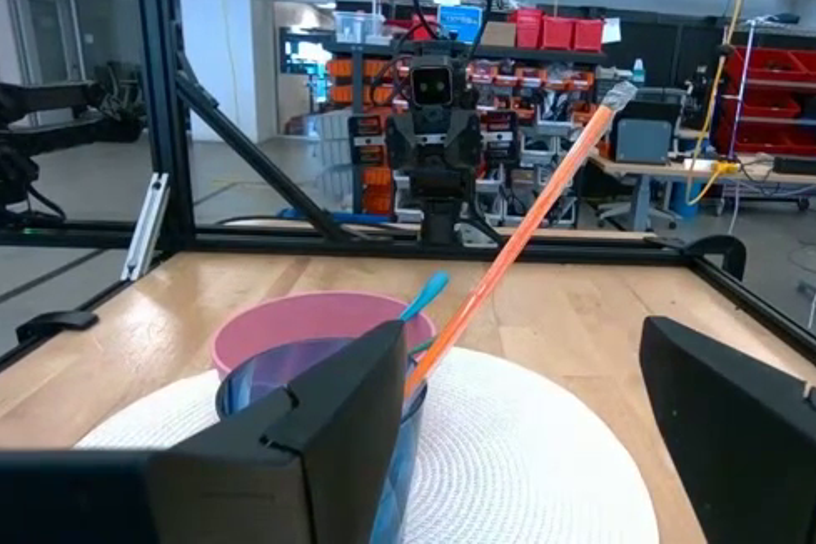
* **fingertip-to-pink bowl at (297, 317) lateral offset:** Left: 145 millimeters
